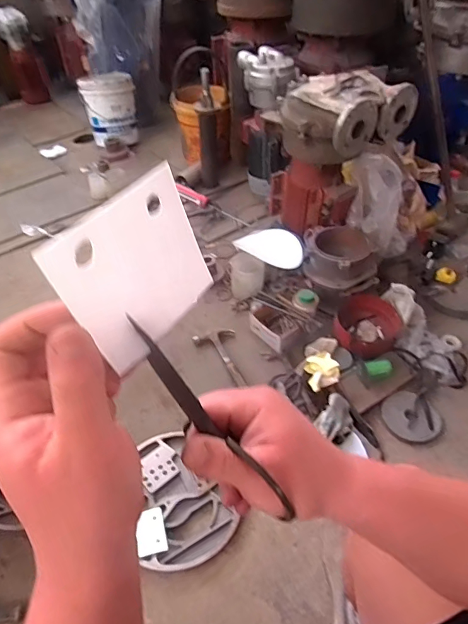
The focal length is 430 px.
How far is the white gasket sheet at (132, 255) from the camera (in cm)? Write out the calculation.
Edges: (39, 269), (174, 177)
Physical size ≈ 9.5 cm
Size in the image = √((174 - 39)² + (269 - 177)²) = 163 px
Distance = focal length · physical size / size in the image = 430 · 9.5 / 163 = 25.1 cm
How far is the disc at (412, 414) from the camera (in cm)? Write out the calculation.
Edges: (381, 417), (441, 417)
Physical size ≈ 17.4 cm
Size in the image = 441 - 381 = 60 px
Distance = focal length · physical size / size in the image = 430 · 17.4 / 60 = 124.7 cm
